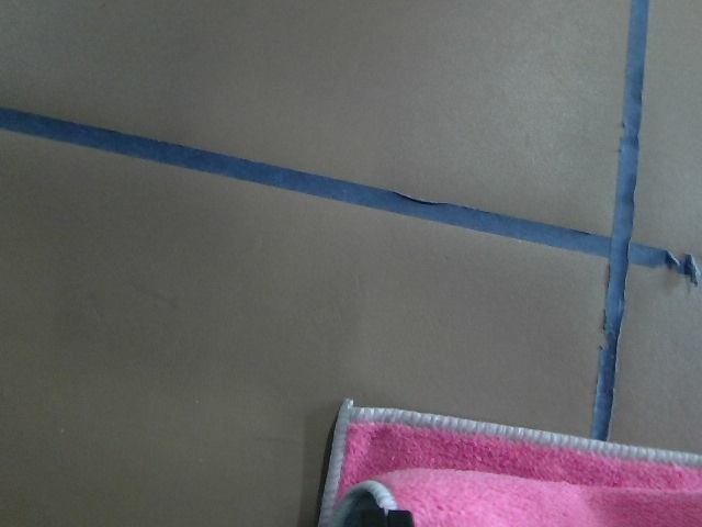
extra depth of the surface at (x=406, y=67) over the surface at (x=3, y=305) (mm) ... 34
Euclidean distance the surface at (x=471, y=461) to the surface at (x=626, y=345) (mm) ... 94
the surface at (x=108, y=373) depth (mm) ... 220
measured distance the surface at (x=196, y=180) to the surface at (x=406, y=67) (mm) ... 117
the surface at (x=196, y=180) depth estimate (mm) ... 237
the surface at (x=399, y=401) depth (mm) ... 229
